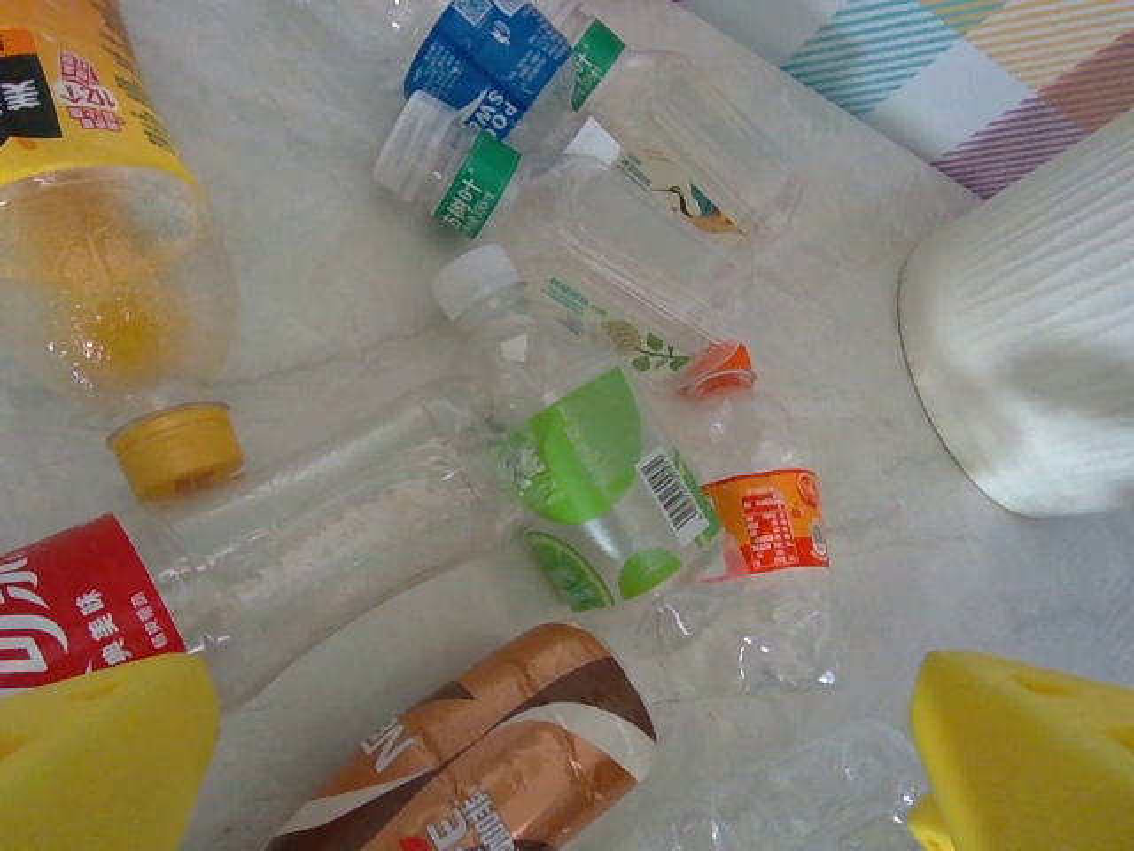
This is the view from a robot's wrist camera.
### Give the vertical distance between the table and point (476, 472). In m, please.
0.04 meters.

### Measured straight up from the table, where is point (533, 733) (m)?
0.06 meters.

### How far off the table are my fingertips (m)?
0.16 meters.

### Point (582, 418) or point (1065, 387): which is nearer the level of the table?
Point (582, 418).

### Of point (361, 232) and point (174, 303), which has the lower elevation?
Point (361, 232).

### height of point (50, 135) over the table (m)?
0.06 meters.

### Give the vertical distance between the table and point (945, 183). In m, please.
0.00 meters.

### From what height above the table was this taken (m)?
0.25 meters.

